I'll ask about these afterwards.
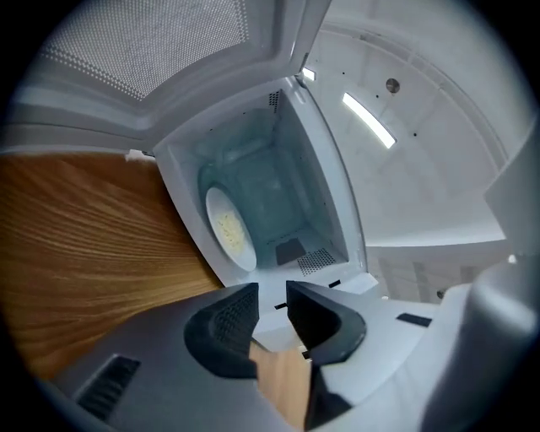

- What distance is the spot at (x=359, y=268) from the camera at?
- ~17.5 centimetres.
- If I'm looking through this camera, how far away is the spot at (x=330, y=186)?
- ~15.4 centimetres.
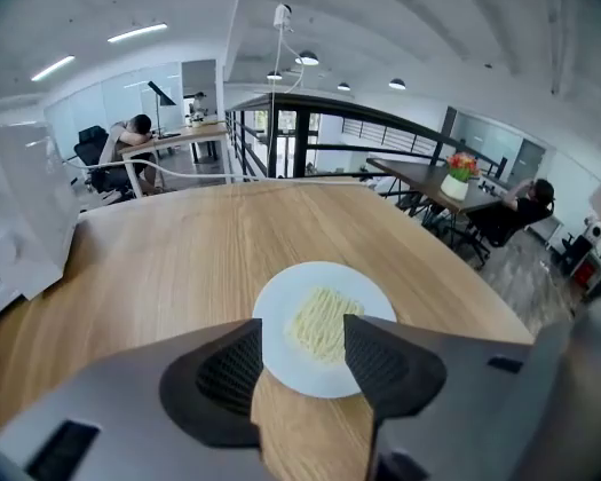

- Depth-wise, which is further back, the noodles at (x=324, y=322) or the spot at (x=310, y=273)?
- The spot at (x=310, y=273).
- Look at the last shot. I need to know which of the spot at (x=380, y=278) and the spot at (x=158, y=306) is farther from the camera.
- The spot at (x=380, y=278).
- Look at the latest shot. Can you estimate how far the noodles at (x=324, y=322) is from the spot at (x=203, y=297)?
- ~14.2 centimetres.
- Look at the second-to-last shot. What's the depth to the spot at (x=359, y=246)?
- ~16.9 centimetres.
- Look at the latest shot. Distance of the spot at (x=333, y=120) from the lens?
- ~716.4 centimetres.
